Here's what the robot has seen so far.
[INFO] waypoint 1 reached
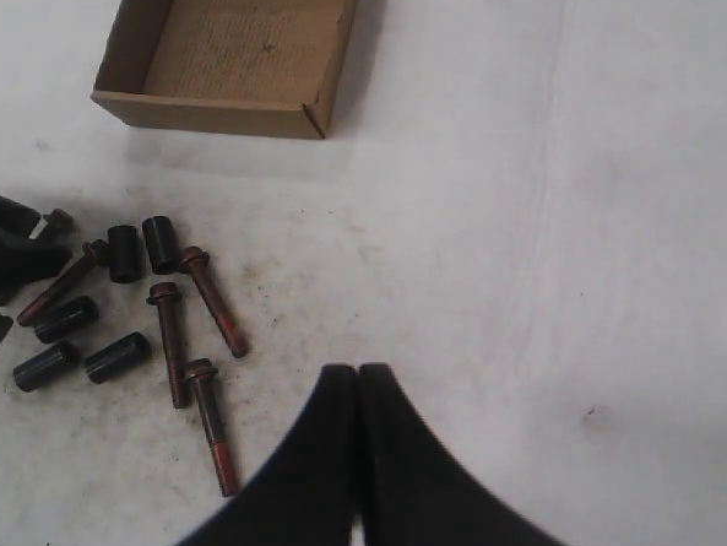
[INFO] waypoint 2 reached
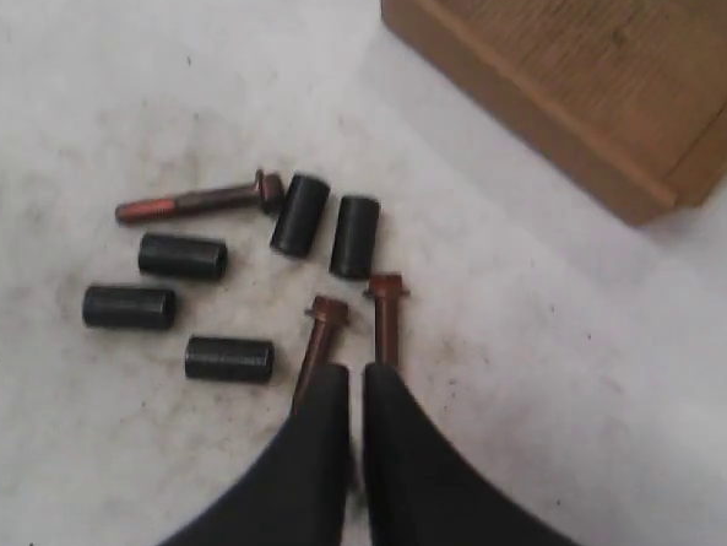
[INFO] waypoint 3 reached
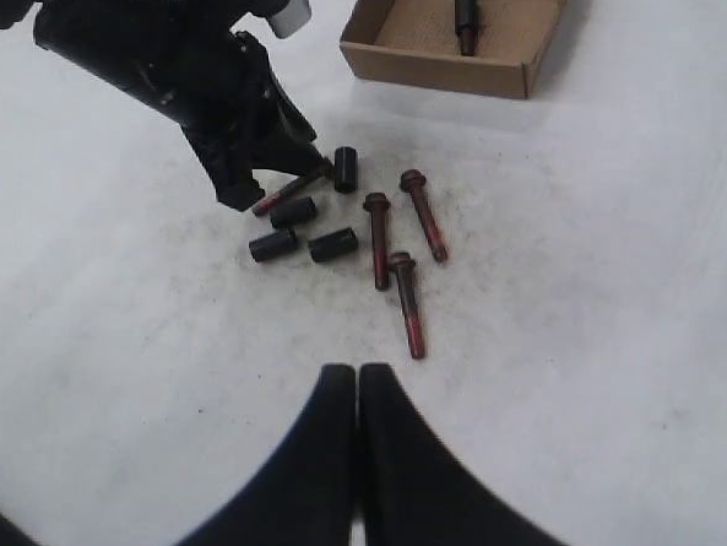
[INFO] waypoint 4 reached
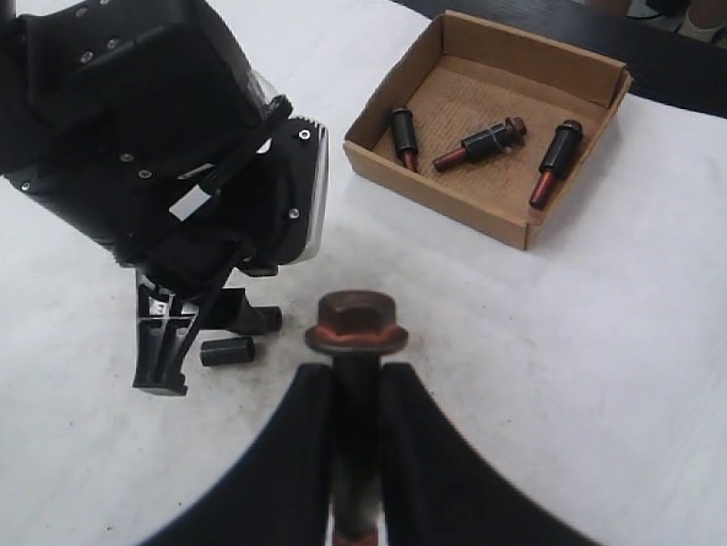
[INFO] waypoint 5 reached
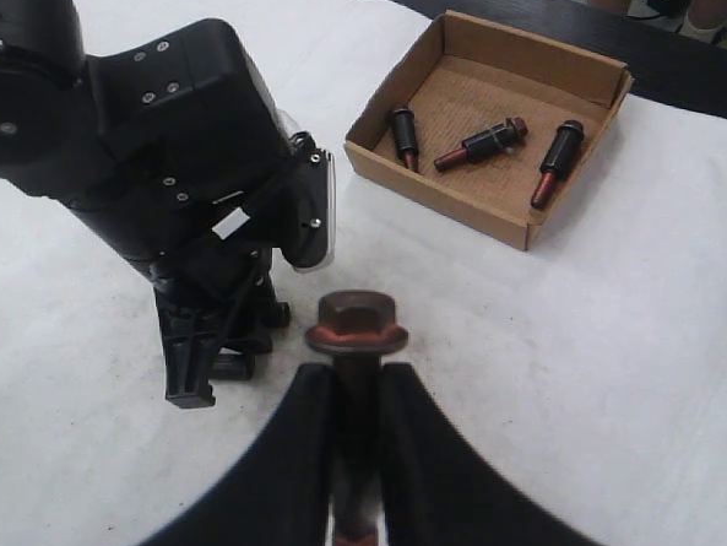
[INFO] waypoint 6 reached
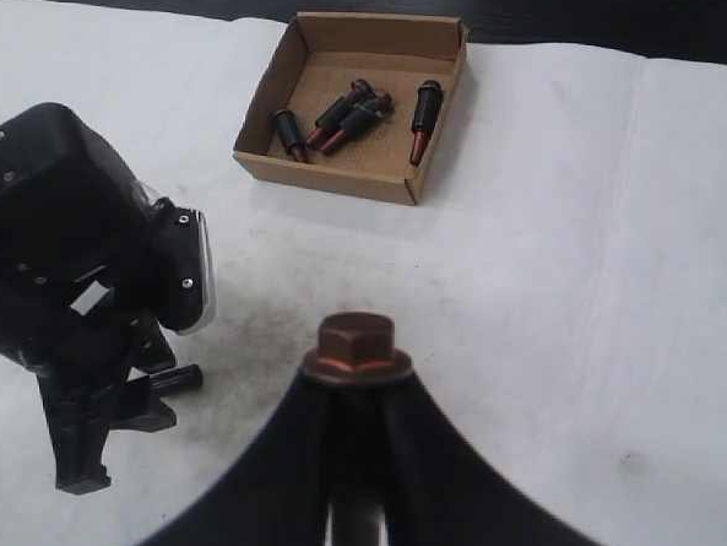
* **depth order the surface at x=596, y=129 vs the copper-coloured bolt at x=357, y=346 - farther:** surface at x=596, y=129
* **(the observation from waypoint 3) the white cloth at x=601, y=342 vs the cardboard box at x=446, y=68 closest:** white cloth
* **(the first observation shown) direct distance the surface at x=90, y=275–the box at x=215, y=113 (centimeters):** 13.4
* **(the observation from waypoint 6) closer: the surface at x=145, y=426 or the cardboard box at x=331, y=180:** surface at x=145, y=426
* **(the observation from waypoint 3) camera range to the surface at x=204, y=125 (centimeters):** 35.5
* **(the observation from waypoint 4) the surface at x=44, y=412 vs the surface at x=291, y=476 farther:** surface at x=44, y=412
